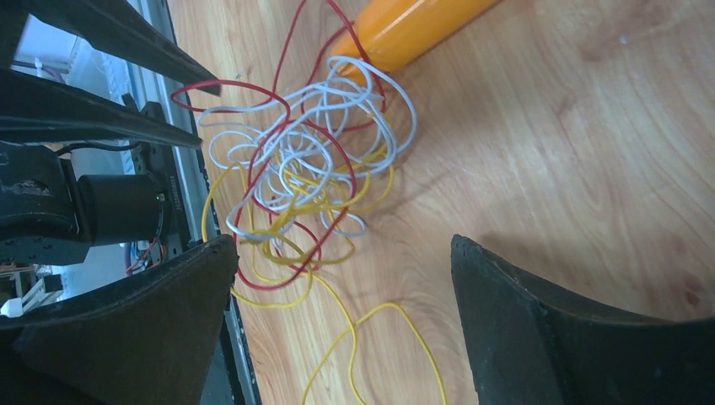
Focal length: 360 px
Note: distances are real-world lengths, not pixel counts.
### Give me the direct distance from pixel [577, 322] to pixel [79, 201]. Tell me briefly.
The distance separating pixel [577, 322] and pixel [79, 201] is roughly 0.338 meters.

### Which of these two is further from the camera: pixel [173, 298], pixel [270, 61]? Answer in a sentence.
Of pixel [173, 298] and pixel [270, 61], the one farther from the camera is pixel [270, 61].

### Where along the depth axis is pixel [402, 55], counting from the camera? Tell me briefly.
The range from the camera to pixel [402, 55] is 0.158 meters.

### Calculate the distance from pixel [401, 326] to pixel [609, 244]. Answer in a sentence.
Measured point to point, pixel [401, 326] and pixel [609, 244] are 0.103 meters apart.

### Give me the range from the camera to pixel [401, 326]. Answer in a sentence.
Seen from the camera, pixel [401, 326] lies at a depth of 0.189 meters.

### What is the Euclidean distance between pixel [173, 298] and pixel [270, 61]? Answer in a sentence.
A string stretched from pixel [173, 298] to pixel [270, 61] would measure 0.192 meters.

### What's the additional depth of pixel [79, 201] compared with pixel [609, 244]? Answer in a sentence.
The camera's distance to pixel [79, 201] is greater than its distance to pixel [609, 244] by 0.153 meters.

